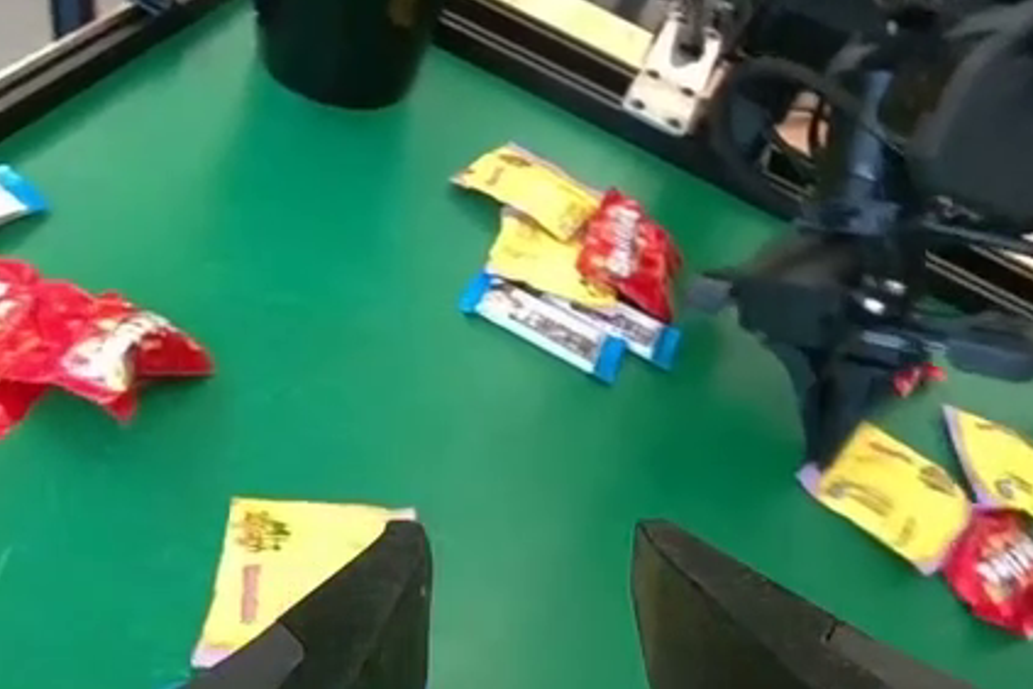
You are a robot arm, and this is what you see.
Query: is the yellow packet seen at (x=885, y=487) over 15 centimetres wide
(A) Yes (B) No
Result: B
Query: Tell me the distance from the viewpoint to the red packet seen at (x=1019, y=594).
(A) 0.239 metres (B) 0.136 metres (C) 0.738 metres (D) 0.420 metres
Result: D
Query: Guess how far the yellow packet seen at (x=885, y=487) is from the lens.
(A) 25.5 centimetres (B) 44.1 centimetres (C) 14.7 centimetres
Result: B
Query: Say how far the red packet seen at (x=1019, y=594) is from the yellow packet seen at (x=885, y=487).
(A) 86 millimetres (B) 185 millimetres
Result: A
